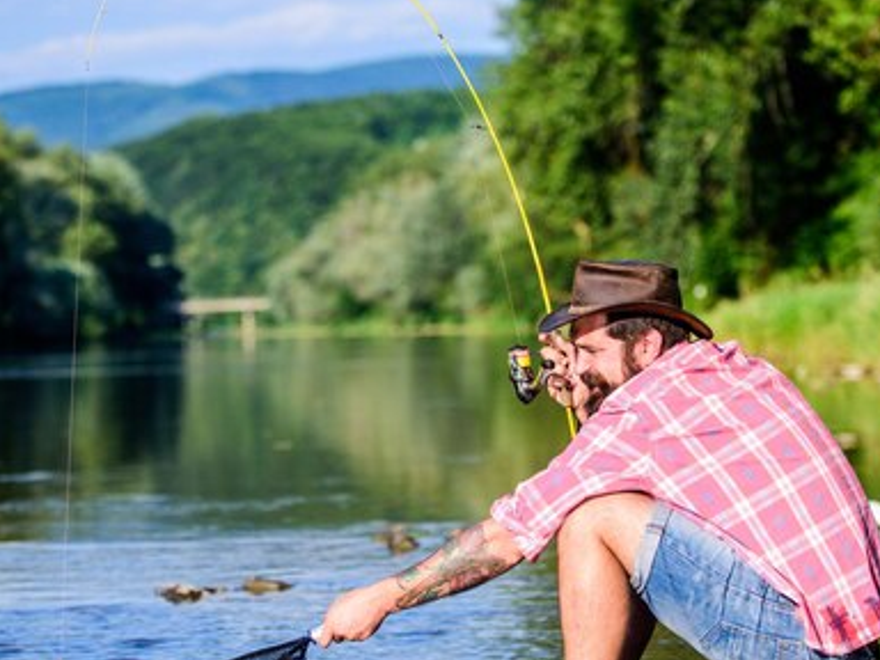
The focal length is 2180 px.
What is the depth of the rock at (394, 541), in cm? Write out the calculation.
Edge pixels: (375, 539), (417, 539)
Physical span ≈ 24.3 cm
Apparent span = 417 - 375 = 42 px
Distance = focal length * physical span / apparent span = 2180 * 24.3 / 42 = 1261.3 cm
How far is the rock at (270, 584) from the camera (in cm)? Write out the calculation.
Edge pixels: (241, 585), (292, 585)
Physical span ≈ 25.3 cm
Apparent span = 292 - 241 = 51 px
Distance = focal length * physical span / apparent span = 2180 * 25.3 / 51 = 1081.5 cm
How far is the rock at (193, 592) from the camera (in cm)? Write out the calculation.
Edge pixels: (158, 588), (219, 593)
Physical span ≈ 29.9 cm
Apparent span = sqrt((219 - 158)^2 + (593 - 588)^2) = 61 px
Distance = focal length * physical span / apparent span = 2180 * 29.9 / 61 = 1068.6 cm
